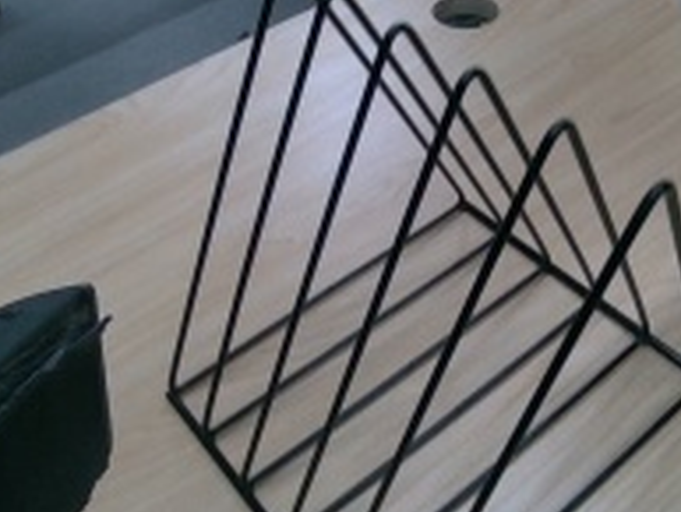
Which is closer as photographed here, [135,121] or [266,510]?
[266,510]

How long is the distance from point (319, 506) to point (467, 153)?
0.23 meters

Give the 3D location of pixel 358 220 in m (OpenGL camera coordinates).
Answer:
(0.010, 0.019, -0.427)

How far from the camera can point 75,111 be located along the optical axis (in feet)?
4.97

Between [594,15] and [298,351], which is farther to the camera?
[594,15]

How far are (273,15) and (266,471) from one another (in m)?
1.52

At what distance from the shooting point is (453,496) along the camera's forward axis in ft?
1.03

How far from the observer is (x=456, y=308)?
14.96 inches

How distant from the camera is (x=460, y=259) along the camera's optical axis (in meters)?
0.40

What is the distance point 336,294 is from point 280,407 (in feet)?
0.23

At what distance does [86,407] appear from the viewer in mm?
85

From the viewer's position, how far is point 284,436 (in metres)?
0.34

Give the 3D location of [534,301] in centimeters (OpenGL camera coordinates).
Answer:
(9.7, -2.3, -37.9)

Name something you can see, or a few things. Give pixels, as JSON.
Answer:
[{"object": "rack", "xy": [435, 361]}]

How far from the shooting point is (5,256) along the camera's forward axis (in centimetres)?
43.2

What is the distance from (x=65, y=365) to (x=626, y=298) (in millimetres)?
341

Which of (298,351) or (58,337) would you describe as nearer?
(58,337)

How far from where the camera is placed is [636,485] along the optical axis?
31.0cm
